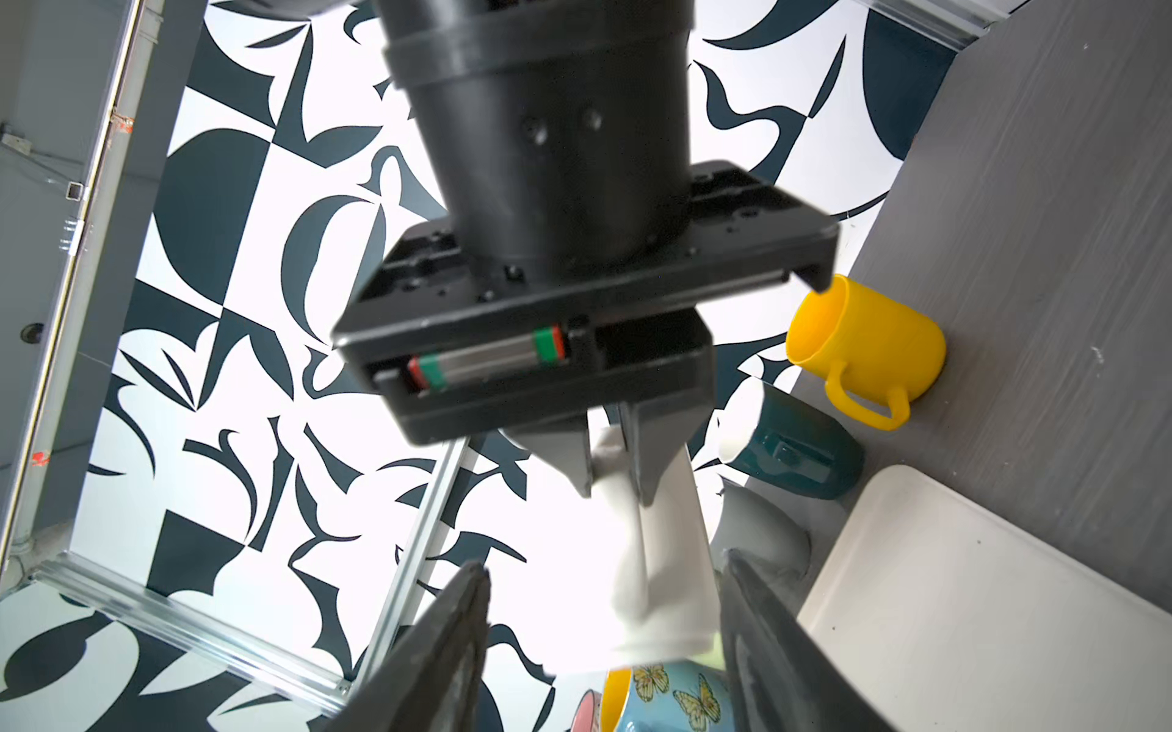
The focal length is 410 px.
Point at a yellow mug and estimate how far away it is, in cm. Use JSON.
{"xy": [860, 339], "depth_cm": 32.4}
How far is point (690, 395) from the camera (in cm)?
9.6
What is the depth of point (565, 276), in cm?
7.8
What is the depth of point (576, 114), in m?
0.07
